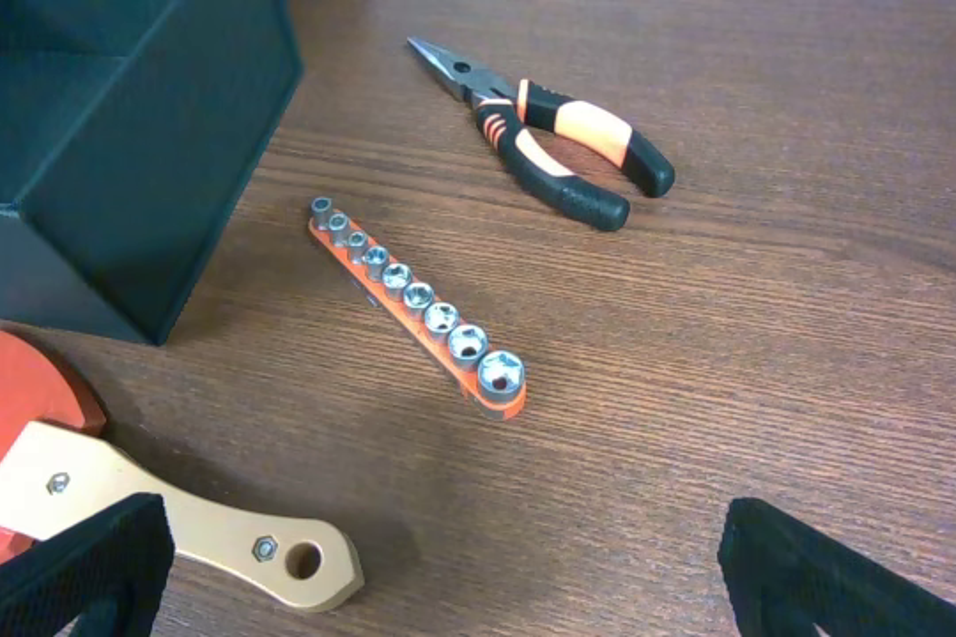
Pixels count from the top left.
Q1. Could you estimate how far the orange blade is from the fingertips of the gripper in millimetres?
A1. Approx. 200 millimeters.

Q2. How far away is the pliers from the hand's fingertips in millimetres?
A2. Approx. 222 millimeters.

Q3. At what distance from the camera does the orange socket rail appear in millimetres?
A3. Approx. 198 millimeters.

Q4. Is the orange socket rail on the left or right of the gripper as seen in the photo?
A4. Right.

